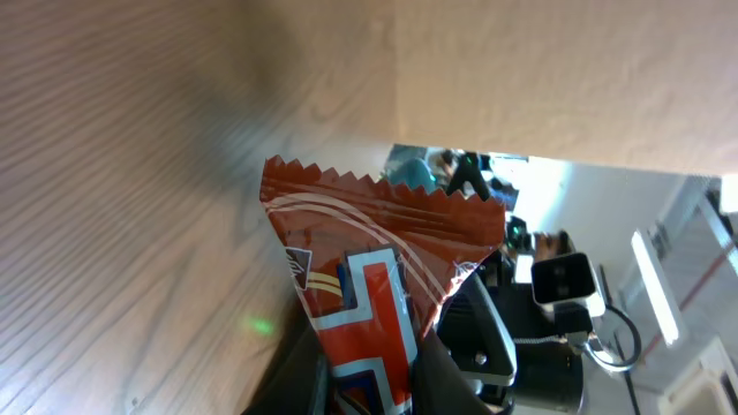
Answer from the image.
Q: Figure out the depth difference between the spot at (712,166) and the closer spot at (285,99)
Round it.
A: around 35 centimeters
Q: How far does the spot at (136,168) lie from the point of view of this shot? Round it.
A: around 20 centimeters
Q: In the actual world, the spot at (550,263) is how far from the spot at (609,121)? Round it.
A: around 58 centimeters
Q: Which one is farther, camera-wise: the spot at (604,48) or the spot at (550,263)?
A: the spot at (604,48)
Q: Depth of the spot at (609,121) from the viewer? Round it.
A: around 71 centimeters
